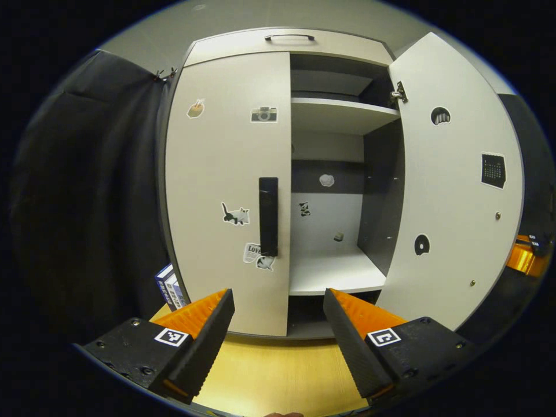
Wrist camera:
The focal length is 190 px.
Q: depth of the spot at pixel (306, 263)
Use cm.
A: ~52.1 centimeters
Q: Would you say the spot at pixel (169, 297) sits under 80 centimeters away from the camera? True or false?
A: True
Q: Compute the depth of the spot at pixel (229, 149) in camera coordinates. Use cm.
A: ~30.2 centimeters
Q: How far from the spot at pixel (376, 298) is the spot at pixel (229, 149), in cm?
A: ~52.2 centimeters
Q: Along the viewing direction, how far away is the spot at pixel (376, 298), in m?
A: ~0.382 meters
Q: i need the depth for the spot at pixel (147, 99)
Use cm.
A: ~58.3 centimeters
